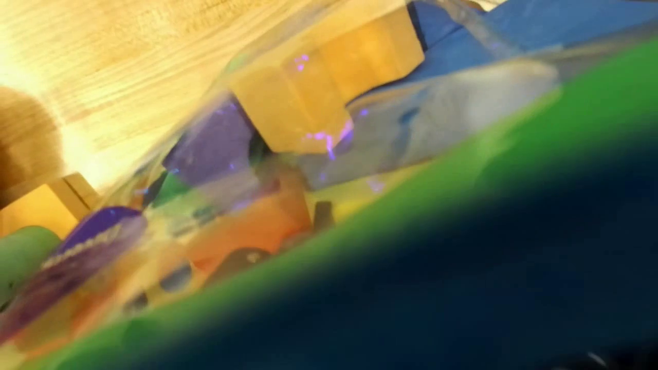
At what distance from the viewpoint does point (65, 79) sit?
27.6 cm

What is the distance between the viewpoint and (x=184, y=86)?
283 millimetres

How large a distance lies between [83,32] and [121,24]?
1.08 inches

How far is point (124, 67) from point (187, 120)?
0.191ft

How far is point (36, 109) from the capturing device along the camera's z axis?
0.28 m

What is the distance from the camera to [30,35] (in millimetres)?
268

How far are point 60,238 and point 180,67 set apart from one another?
0.15 m

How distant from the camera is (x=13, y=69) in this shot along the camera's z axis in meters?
0.27

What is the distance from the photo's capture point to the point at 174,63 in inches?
10.99

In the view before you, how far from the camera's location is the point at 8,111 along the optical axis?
279 millimetres

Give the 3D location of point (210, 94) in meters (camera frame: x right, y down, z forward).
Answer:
(-0.090, -0.068, 0.281)

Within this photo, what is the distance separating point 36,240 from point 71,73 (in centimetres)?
12.2

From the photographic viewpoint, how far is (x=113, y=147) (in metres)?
0.29

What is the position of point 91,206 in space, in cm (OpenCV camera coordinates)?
(-19.0, 1.7, 29.9)

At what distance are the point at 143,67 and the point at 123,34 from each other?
2.5cm

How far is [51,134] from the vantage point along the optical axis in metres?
0.28

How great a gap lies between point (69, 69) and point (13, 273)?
0.478 ft

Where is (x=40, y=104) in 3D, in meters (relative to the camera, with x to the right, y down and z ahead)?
(-0.215, -0.060, 0.279)
